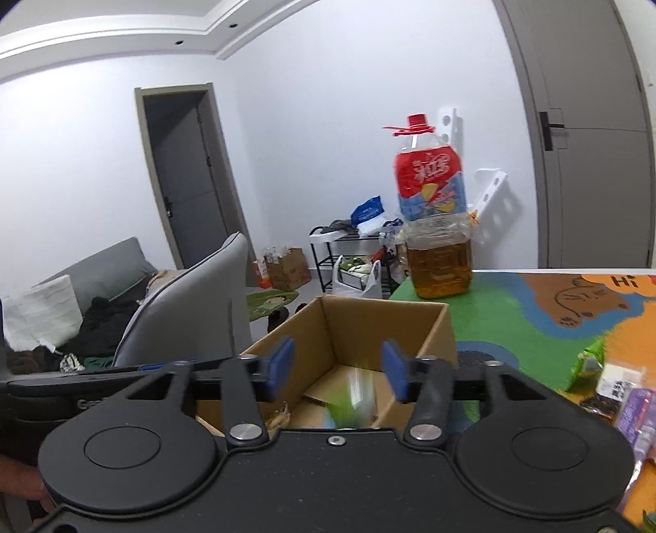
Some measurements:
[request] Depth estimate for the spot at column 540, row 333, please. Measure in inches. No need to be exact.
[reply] 13 in
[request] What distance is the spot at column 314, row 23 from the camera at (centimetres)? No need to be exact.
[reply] 173 cm
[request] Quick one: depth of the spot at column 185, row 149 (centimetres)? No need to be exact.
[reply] 252 cm
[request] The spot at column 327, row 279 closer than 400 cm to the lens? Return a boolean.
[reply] true
